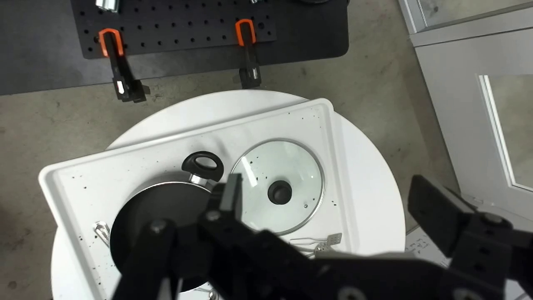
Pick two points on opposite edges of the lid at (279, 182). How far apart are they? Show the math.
True span ~ 24.2 cm
Opposite edges: (271, 140), (289, 232)
Span in pixels = sqrt((289 - 271)**2 + (232 - 140)**2) = 94 px
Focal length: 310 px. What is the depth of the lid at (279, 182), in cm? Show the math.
Distance = focal length * true span / span in pixels = 310 * 24.2 / 94 = 79.8 cm
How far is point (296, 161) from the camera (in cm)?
75.0
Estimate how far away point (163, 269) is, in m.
0.09
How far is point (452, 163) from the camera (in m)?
1.78
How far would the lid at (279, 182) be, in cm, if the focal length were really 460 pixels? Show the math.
Distance = focal length * true span / span in pixels = 460 * 24.2 / 94 = 118.4 cm
